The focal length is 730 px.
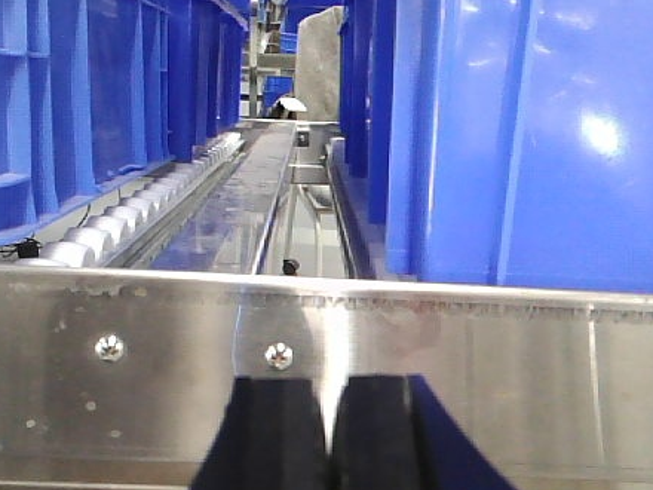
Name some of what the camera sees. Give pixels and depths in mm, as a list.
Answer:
- tall smooth blue wall [563,88]: 264 mm
- rail [563,383]: 263 mm
- roller track [147,214]: 492 mm

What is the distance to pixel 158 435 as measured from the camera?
0.256 m

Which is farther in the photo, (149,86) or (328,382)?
(149,86)

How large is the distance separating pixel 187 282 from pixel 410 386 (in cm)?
14.3

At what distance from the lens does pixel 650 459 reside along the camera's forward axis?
0.264m

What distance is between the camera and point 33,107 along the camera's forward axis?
348 millimetres

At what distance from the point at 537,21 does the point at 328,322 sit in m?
0.129

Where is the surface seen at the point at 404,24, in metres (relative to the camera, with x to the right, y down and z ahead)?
(0.030, -0.085, 0.281)

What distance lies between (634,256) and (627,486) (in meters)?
0.083

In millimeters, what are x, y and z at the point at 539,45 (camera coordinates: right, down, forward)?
(75, -71, 260)

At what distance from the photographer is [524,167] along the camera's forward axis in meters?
0.270

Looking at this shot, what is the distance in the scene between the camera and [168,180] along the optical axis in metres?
0.613

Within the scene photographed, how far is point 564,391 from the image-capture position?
263mm

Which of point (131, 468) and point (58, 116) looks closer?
point (131, 468)

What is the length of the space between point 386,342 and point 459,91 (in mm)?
94

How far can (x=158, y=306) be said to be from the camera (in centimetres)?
24.8

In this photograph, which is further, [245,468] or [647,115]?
[647,115]

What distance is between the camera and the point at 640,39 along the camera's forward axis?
0.259 metres
